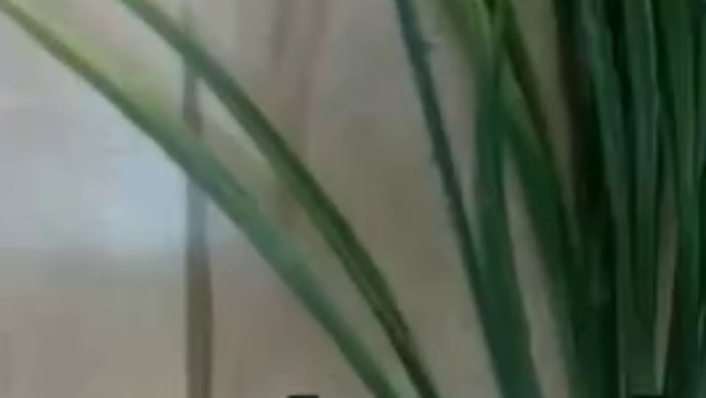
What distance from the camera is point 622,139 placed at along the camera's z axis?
0.130 metres

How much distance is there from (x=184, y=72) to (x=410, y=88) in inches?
1.31

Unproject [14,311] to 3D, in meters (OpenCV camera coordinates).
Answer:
(-0.050, 0.017, 0.130)

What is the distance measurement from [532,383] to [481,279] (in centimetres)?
1.9

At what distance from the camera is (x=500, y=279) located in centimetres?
13.4

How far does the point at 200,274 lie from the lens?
13.1 cm

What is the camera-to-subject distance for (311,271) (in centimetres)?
13.2

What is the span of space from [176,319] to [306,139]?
3.4 cm

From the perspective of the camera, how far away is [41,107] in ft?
0.424

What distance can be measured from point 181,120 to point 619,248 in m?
0.069

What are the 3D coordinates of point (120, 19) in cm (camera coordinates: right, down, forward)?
(-3.3, -2.5, 12.9)

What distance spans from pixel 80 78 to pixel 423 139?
0.051 m

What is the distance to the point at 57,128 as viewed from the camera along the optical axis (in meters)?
0.129

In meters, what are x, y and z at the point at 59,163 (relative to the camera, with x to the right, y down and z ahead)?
(-0.042, -0.005, 0.130)

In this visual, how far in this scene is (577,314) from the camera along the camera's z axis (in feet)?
0.437

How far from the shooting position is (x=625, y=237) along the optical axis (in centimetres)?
13.2

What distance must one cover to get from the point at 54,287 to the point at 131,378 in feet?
0.057

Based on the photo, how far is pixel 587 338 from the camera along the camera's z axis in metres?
0.133
